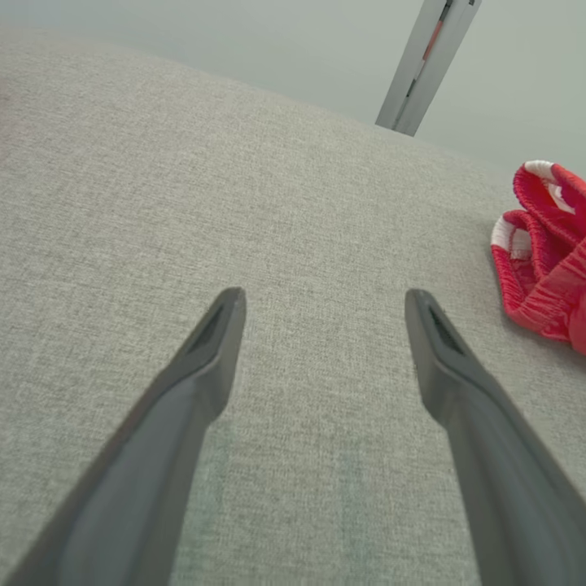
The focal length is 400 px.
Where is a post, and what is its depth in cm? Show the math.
Location: (427, 57)
Opposite edges: (403, 49), (446, 71)
Apparent span = sqrt((446 - 403)^2 + (71 - 49)^2) = 48 px
Physical span ≈ 7.7 cm
Depth = focal length * physical span / apparent span = 400 * 7.7 / 48 = 64.2 cm
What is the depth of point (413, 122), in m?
0.68
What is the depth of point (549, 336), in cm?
20.8
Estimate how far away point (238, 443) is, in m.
0.14
